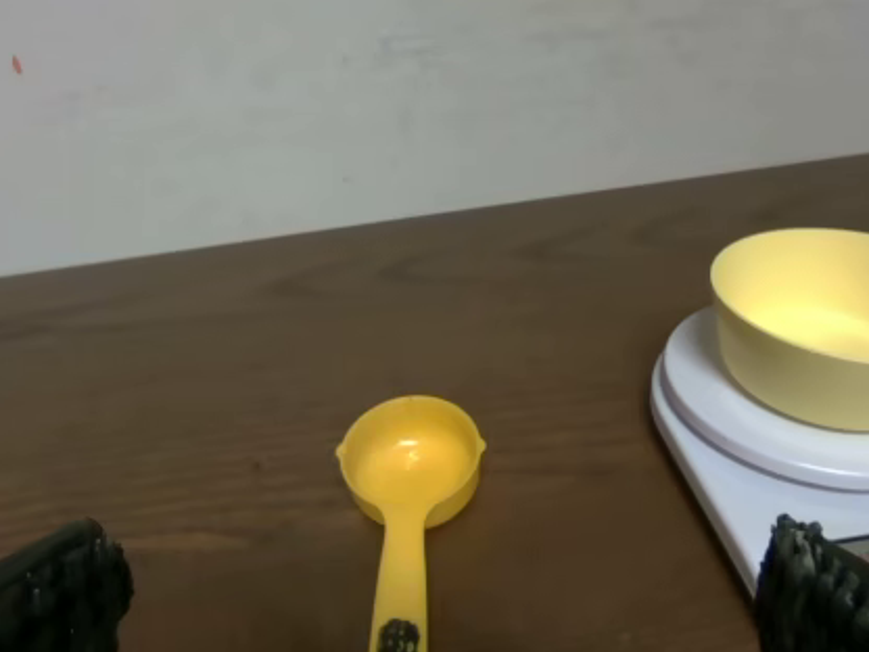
Q: If the frame stays fixed, which way must the picture move to put the pale yellow bowl at <857, 327> in the centre, left or right?
A: left
Q: Would shoving the pale yellow bowl at <857, 327> rightward bring it closer to the middle of the picture?
A: no
